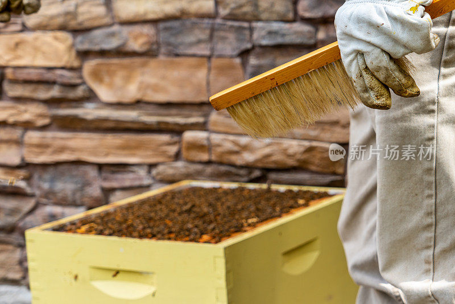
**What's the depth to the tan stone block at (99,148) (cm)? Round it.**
210

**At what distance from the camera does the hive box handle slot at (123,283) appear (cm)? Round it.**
159

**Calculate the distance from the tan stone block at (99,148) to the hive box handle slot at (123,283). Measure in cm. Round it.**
58

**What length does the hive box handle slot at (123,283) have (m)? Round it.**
0.13

